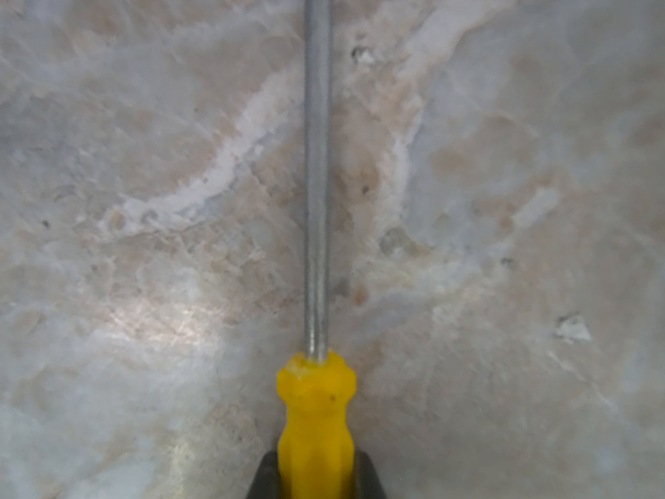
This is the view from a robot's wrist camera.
Give the pixel coordinates of the screwdriver.
317,257

For this image, determine the depth of point 628,156. [inches] Reply in plain English.
Estimated at 3.1 inches.

Find the marble table and give the pixel.
49,168

